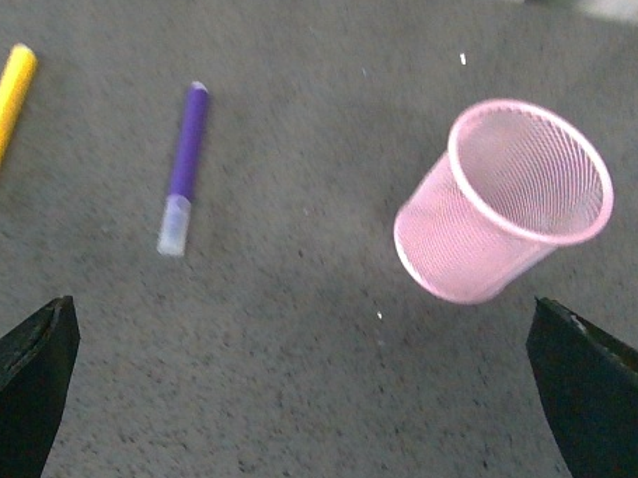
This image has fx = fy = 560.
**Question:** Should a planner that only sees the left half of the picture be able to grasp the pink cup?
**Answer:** No.

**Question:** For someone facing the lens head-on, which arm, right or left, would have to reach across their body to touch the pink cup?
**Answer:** Right.

